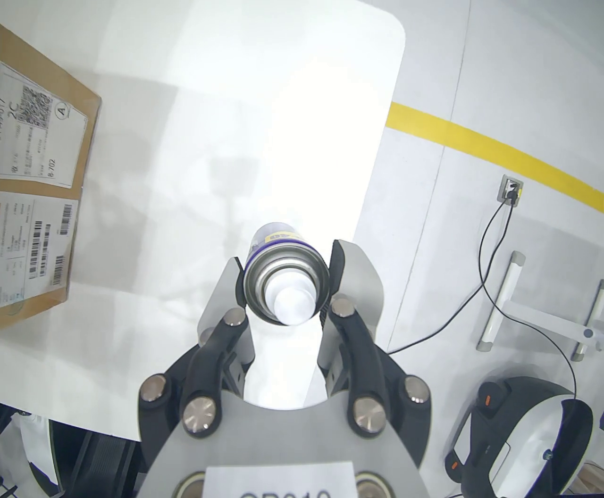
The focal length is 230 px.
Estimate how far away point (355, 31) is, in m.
0.235
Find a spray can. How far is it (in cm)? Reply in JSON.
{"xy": [286, 277], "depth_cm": 10.2}
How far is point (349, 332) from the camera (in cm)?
7.9
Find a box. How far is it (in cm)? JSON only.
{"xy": [49, 173], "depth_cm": 19.4}
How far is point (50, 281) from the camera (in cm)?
23.2
